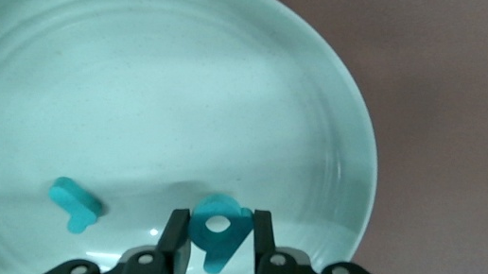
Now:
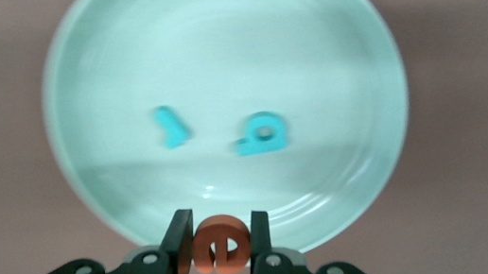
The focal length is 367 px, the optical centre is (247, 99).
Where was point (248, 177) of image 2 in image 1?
hidden
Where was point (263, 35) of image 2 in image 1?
[191, 82]
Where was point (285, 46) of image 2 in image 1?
[220, 95]
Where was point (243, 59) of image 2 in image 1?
[166, 113]
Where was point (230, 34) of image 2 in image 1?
[146, 83]
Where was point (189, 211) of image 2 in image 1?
on the gripper
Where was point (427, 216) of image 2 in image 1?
[397, 272]
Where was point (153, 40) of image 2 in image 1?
[38, 95]
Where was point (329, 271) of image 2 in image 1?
on the gripper
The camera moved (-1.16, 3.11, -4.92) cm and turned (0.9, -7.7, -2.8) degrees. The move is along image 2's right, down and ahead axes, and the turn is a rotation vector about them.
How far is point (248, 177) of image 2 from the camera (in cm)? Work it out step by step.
Match in image 1: hidden, so can't triangulate
Estimated depth ≈ 23.8 cm
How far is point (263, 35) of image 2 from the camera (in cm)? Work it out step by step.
Match in image 1: (191, 82)
Lens distortion: small
Corrected for the turn = (191, 82) rotated by (-0.9, 7.7, 2.8) degrees = (241, 86)
Parallax in y = 86 − 35 = 51 px
Pixels from centre = 86 − 99 = -13 px
Depth = (focal length × move down − pixels from centre × move ahead) ÷ parallax = (367 × 3.11 − (-13) × (-4.92)) ÷ 51 = (1141.37 − 63.96) ÷ 51 = 1077.41 ÷ 51 = 21.1 cm
